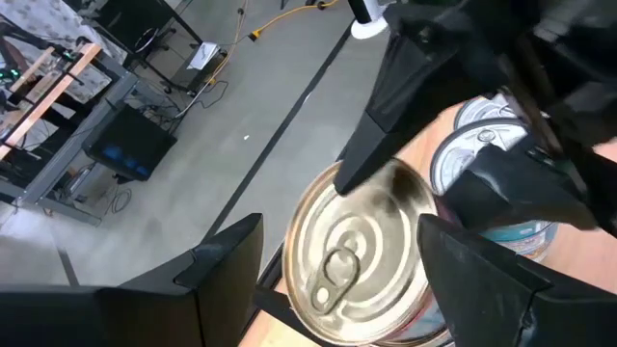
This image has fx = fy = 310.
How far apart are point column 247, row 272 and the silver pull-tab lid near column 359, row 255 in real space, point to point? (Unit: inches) Approx. 2.8 in.
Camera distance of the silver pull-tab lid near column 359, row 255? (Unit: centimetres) Approx. 14.8 cm.
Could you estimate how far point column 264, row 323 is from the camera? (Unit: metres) Approx. 0.434 m.
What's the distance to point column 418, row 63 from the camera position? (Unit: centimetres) Approx. 12.1 cm.
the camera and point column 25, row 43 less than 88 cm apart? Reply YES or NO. NO.
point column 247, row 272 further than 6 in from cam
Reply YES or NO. NO.
